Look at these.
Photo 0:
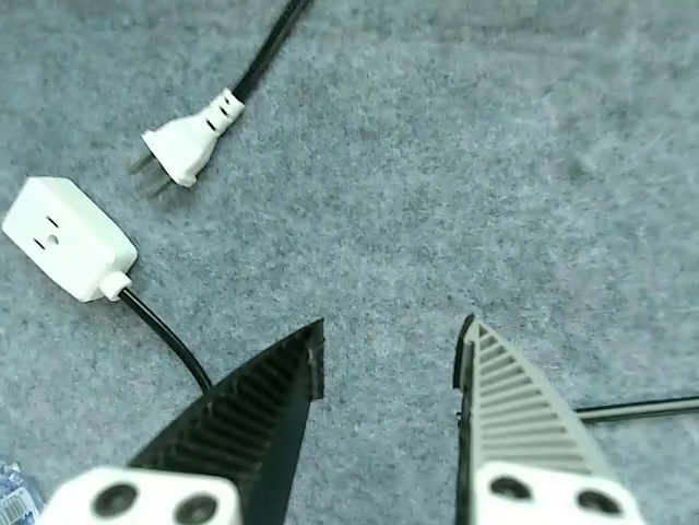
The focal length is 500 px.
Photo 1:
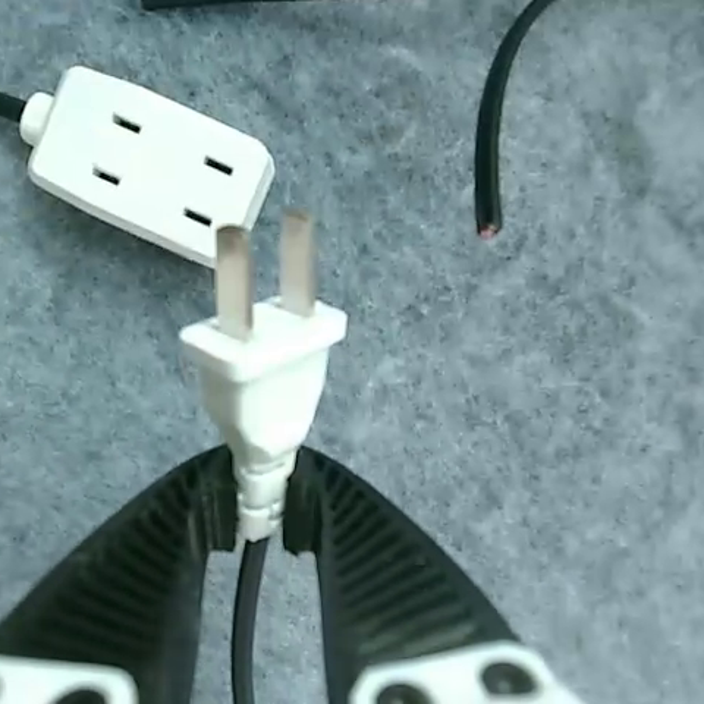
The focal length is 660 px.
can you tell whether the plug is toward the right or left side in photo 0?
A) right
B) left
B
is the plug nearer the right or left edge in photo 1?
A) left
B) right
A
